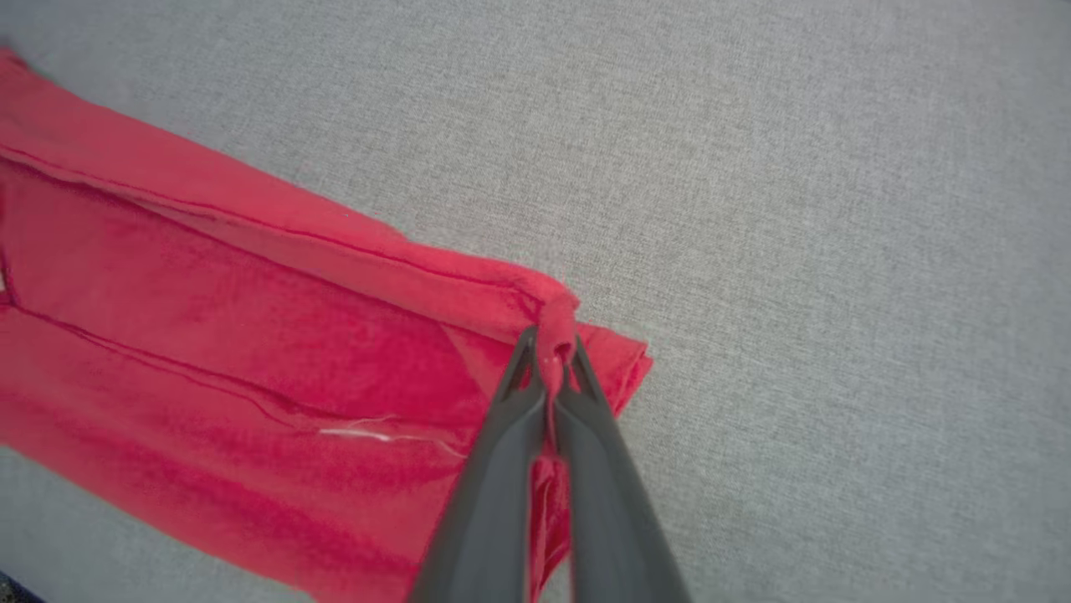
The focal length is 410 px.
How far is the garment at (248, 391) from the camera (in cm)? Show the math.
Physical size ~ 14.8 cm
Opposite edges: (186, 541), (328, 201)
Size in pixels = sqrt((328 - 186)**2 + (541 - 201)**2) = 368 px
Distance = focal length * physical size / size in pixels = 410 * 14.8 / 368 = 16.5 cm
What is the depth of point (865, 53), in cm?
19.7
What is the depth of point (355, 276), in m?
0.165
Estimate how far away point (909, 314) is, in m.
0.161
